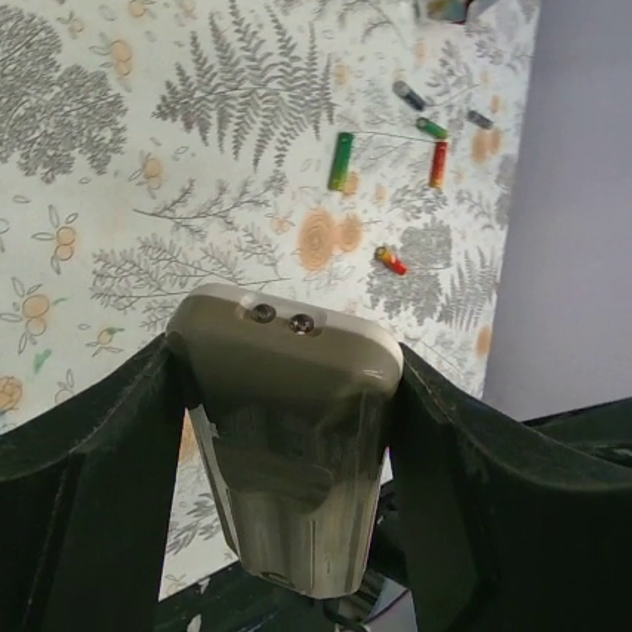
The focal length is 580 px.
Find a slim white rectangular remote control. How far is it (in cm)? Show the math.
Position in the image: (289, 456)
Edges: (192, 427), (381, 462)
Span in the image = sqrt((381 - 192)^2 + (462 - 427)^2) = 192 px
True span ≈ 4.6 cm
Depth = focal length * true span / span in the image = 580 * 4.6 / 192 = 13.9 cm
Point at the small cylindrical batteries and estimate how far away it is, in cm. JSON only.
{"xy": [341, 160], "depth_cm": 42.6}
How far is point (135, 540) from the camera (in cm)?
10.1
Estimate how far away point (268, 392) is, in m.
0.120
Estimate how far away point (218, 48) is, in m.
0.332
